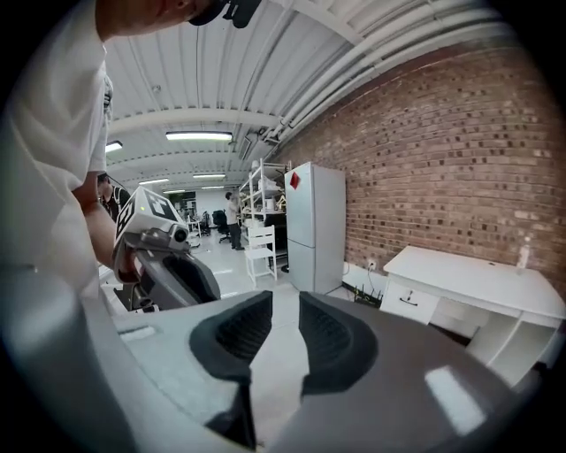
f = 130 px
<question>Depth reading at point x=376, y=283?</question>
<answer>Somewhere near 4.0 ft.</answer>
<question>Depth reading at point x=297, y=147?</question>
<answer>Somewhere near 7.8 ft.</answer>
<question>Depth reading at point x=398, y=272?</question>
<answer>Somewhere near 1.9 ft.</answer>
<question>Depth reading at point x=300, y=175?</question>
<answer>Somewhere near 4.5 ft.</answer>
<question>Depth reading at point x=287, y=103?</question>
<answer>Somewhere near 6.1 ft.</answer>
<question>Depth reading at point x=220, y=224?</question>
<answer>Somewhere near 15.5 ft.</answer>
